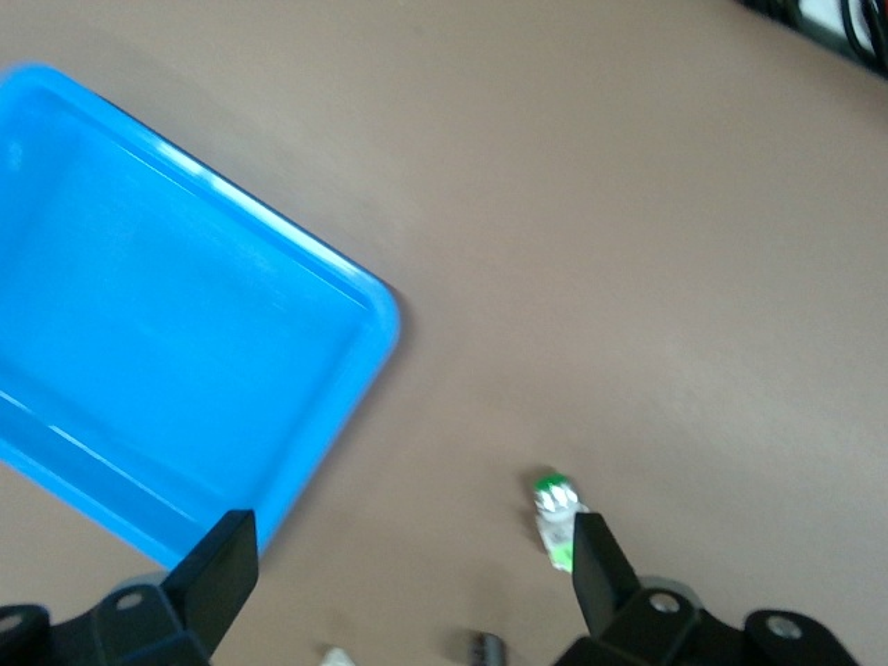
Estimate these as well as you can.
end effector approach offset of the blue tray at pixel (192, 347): 24.6 cm
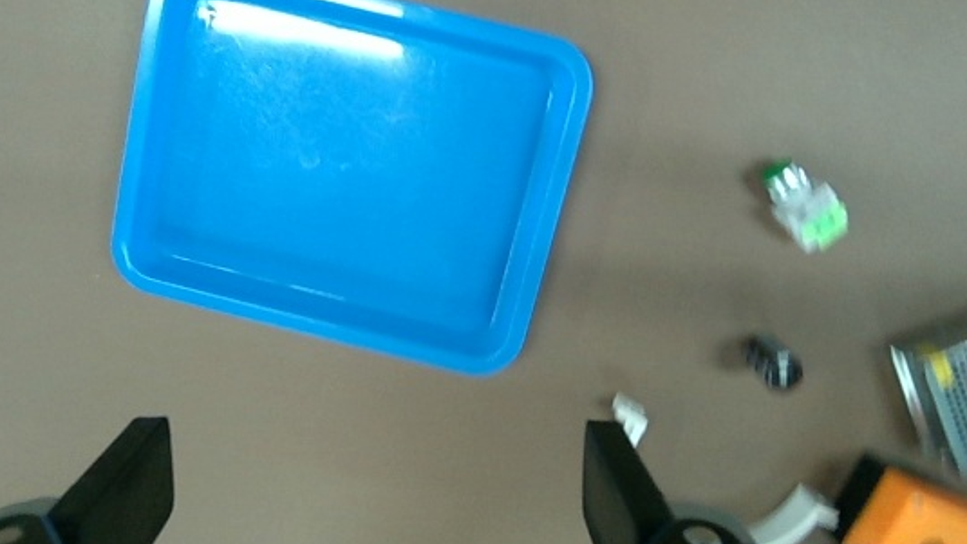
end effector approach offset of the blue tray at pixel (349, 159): 39.4 cm
